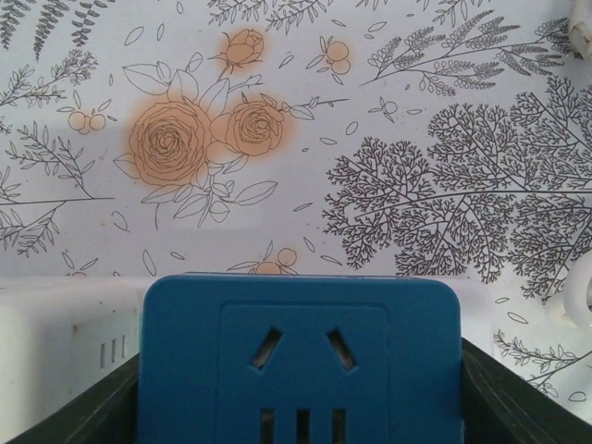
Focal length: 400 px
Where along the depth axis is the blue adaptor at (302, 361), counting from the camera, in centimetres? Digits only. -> 6.9
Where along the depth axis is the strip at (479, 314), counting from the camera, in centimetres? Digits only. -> 16.8
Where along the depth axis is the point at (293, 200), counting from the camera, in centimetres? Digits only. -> 18.0
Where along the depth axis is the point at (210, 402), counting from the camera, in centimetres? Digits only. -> 6.8
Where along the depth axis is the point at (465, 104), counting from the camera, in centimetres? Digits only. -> 17.9
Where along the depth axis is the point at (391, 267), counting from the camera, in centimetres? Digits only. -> 17.4
